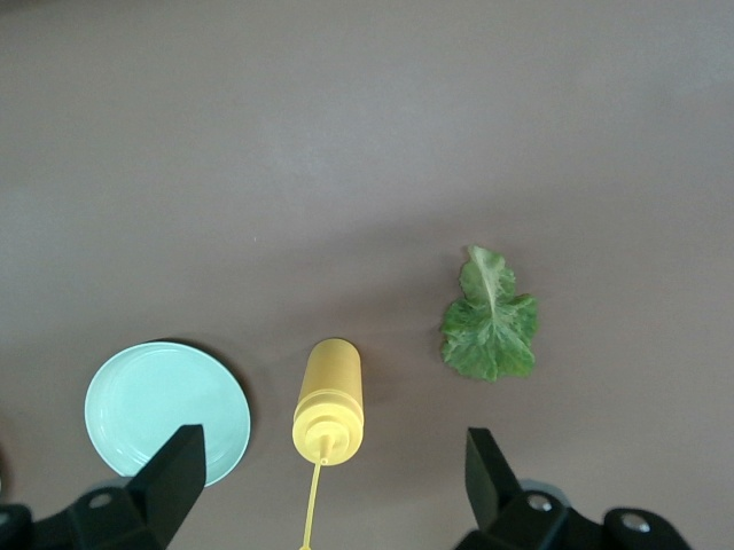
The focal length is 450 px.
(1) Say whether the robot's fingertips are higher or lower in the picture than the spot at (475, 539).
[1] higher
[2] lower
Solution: [1]
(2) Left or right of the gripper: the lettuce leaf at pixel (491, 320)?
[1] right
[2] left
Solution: [1]
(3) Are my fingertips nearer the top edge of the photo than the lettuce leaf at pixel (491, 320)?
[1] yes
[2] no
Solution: [2]
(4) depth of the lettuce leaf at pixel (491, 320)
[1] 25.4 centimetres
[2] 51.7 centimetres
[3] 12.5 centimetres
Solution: [2]
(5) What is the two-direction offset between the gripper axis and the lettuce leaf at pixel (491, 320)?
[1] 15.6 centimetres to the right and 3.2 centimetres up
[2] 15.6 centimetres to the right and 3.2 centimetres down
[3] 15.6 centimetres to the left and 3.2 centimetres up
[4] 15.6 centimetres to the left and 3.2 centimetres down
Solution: [2]
